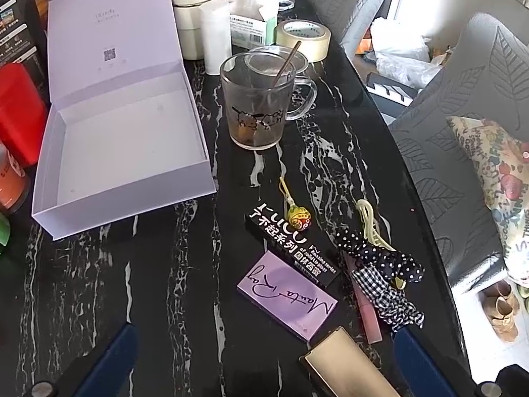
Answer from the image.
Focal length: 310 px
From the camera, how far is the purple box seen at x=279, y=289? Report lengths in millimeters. Somewhere near 302 millimeters.
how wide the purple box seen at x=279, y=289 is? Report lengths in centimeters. About 5.0 centimeters, judging by the image.
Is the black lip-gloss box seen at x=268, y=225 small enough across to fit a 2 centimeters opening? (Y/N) N
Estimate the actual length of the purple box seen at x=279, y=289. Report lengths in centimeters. Looks like 8.8 centimeters.
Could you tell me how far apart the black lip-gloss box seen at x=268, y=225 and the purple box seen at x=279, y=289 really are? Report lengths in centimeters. Roughly 7.0 centimeters.
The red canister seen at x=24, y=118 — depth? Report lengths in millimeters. Maybe 327 millimeters.
